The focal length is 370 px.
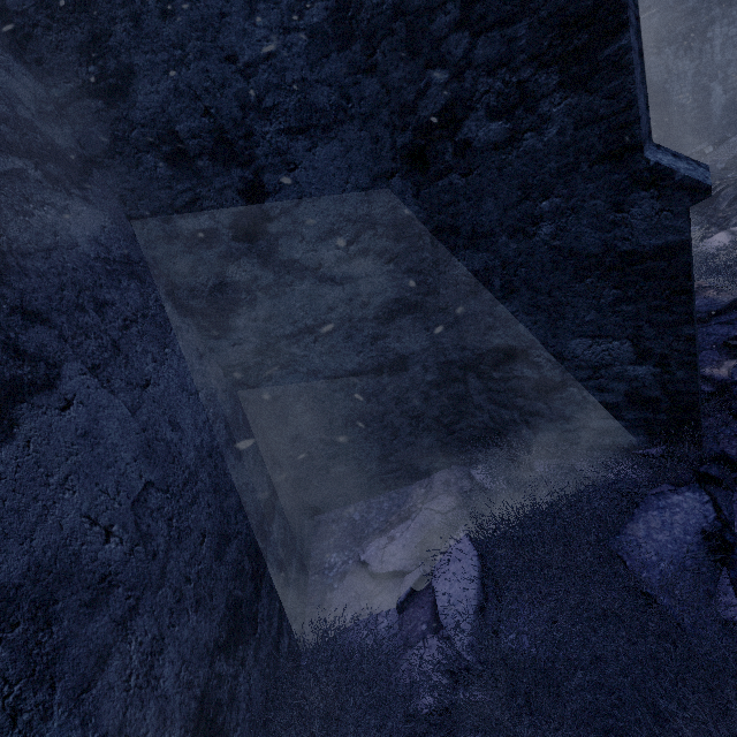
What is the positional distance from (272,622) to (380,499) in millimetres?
1586

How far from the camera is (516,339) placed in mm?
2854

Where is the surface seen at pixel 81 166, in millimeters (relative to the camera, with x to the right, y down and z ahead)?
(-1917, -1349, 2459)

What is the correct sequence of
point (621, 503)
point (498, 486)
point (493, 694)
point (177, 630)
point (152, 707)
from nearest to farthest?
point (152, 707) → point (177, 630) → point (493, 694) → point (621, 503) → point (498, 486)

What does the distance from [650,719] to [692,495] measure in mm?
1209

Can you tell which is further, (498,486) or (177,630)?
(498,486)

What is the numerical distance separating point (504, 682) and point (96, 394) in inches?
105

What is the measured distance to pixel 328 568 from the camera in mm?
3352

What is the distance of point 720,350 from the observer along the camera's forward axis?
11.0 feet

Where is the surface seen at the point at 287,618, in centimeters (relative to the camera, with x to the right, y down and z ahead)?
(-61, 188, 276)

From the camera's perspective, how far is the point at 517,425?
10.8 ft

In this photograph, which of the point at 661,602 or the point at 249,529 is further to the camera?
the point at 249,529

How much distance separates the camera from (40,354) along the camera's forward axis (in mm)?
1673

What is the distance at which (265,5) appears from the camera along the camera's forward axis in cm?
232

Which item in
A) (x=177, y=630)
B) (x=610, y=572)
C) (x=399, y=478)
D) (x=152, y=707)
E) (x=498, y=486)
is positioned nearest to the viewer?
(x=152, y=707)

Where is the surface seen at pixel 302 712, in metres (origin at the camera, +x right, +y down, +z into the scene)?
(-0.39, 2.04, 2.18)

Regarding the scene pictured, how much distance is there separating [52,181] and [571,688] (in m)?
3.82

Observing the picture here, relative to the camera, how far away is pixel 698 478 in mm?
2375

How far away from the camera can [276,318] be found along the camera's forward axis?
3.12 meters

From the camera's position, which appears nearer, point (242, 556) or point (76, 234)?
point (76, 234)

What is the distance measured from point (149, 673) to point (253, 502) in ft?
4.47

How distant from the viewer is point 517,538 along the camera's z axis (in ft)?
8.30

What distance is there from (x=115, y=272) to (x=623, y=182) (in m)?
3.09
